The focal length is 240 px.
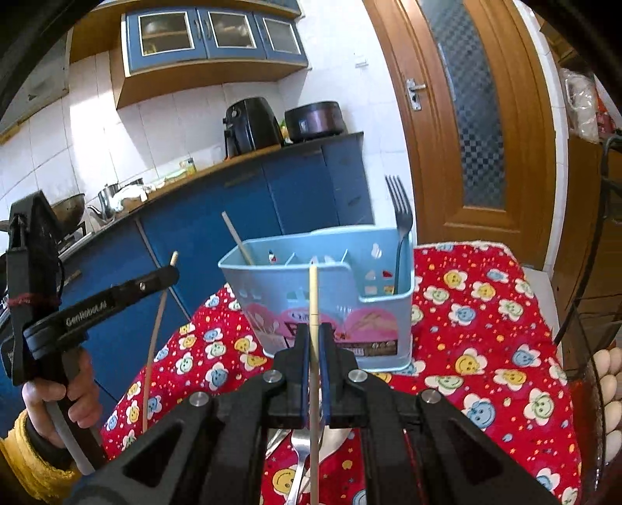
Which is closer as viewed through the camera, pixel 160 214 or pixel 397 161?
pixel 160 214

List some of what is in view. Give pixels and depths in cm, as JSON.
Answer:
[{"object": "red smiley-face cloth", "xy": [486, 330], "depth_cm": 22.5}, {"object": "light blue utensil box", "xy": [342, 280], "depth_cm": 18.5}, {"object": "metal fork", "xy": [400, 218], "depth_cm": 19.4}]

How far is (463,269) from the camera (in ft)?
1.063

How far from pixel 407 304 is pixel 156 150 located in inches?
47.89

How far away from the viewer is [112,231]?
1.441 feet

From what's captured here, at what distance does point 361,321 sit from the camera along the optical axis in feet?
0.672

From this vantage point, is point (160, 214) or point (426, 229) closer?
point (160, 214)

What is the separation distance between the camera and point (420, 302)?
307mm

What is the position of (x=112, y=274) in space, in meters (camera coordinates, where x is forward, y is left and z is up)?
(0.456, 0.516, -0.012)

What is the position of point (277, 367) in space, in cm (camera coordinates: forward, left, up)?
(8.7, 1.3, -3.8)

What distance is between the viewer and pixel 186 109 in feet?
2.968

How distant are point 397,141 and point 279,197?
79.9 cm

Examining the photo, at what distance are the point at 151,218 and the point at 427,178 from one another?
1.279 metres

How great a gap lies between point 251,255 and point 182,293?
47.2 centimetres

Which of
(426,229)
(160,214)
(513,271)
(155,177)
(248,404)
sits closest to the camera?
(248,404)

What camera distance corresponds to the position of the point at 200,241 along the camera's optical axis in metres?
0.656

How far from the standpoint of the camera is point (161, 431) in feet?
0.150

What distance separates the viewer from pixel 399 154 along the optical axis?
3.877 feet
